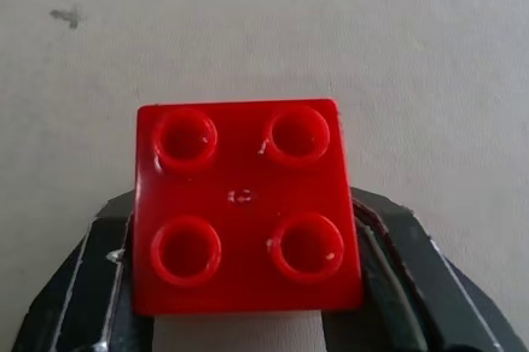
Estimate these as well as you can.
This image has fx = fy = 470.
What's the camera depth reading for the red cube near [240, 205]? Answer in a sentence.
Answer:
The scene depth at the red cube near [240, 205] is 7.0cm.
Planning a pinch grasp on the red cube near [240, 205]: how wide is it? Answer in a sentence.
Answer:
For the red cube near [240, 205], the width is 3.2cm.
